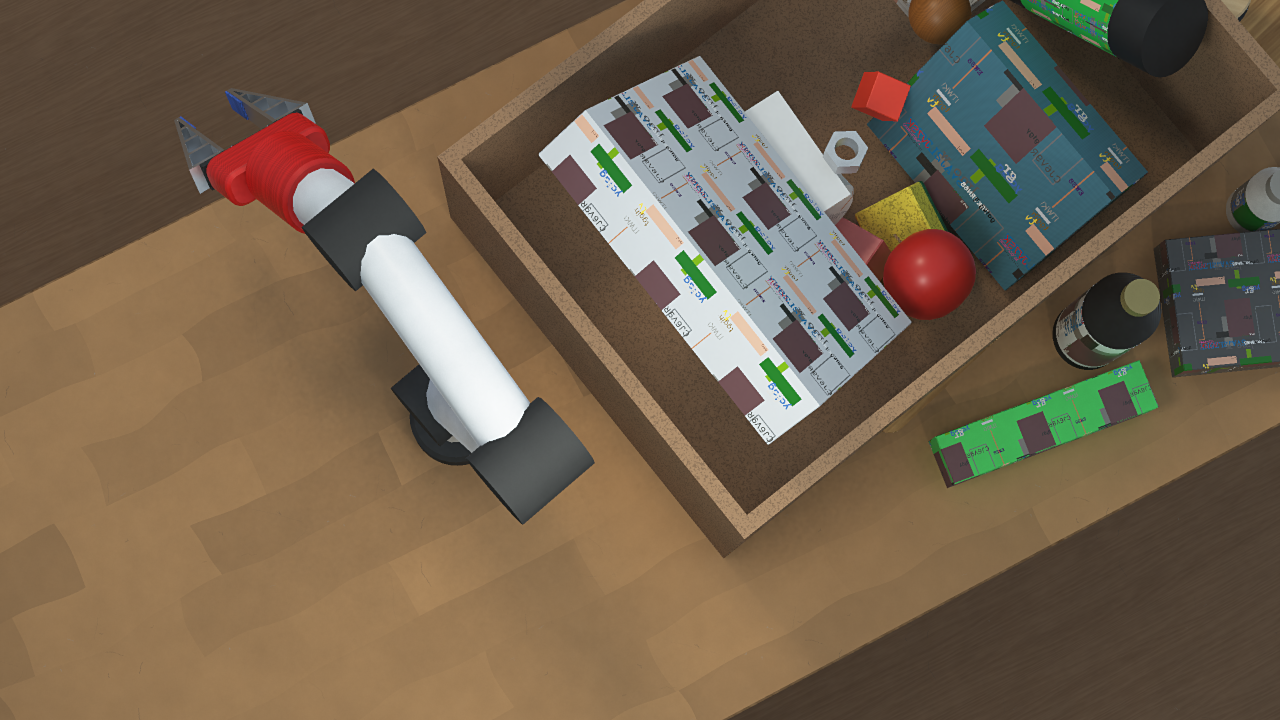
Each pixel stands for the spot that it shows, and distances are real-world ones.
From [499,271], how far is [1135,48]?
585mm

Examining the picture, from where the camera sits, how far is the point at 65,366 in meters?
1.95

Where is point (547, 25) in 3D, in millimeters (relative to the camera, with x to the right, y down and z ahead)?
(-114, -411, 2647)

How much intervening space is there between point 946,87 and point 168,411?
75.4 centimetres

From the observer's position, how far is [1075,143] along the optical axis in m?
1.84

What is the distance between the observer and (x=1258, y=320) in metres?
1.95

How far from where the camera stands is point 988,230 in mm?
1934

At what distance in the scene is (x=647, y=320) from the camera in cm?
196.7

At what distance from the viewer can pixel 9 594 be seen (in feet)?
6.27

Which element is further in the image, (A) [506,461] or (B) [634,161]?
(B) [634,161]

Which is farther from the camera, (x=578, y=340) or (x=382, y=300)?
(x=578, y=340)

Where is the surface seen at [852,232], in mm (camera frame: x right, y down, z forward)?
(188, -113, 1909)

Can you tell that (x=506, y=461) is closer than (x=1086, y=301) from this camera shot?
Yes

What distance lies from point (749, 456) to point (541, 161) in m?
0.33

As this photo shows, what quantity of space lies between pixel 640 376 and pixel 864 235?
0.789 feet

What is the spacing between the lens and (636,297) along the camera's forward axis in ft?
6.46

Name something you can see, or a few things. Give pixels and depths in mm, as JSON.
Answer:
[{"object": "box", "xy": [726, 243], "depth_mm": 1688}, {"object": "block", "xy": [881, 96], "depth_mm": 1912}]

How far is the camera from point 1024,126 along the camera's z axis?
73.20 inches
